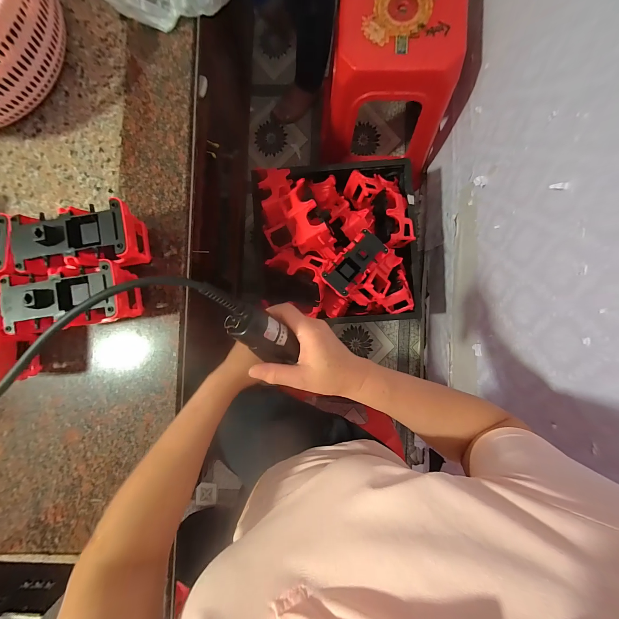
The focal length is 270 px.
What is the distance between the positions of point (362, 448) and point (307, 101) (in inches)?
48.62

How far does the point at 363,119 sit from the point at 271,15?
2.095 feet

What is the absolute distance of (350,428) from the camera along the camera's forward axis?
486mm

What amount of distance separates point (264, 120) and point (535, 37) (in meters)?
0.949

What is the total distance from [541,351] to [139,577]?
621mm

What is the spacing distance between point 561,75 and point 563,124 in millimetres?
83

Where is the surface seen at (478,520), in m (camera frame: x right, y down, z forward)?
(0.109, 0.135, 0.176)

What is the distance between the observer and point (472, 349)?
697mm

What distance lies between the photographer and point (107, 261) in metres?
0.363

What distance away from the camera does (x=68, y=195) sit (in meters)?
0.464

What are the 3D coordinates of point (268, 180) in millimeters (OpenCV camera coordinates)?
(-106, -336, 714)

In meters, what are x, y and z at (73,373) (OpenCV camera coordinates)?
(-0.387, 0.104, 0.448)

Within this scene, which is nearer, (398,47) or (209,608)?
(209,608)

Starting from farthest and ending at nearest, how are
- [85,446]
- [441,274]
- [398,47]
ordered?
[441,274], [398,47], [85,446]

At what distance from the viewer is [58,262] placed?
369 mm

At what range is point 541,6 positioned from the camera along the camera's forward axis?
1.628ft

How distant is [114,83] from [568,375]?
0.886 metres

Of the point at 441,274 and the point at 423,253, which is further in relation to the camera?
the point at 423,253

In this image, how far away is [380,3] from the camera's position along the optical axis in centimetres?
63.6

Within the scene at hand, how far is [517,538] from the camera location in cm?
15.9

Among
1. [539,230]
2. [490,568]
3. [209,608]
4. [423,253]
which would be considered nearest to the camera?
[490,568]

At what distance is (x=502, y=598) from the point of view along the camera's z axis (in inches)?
5.63

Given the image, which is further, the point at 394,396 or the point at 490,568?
the point at 394,396
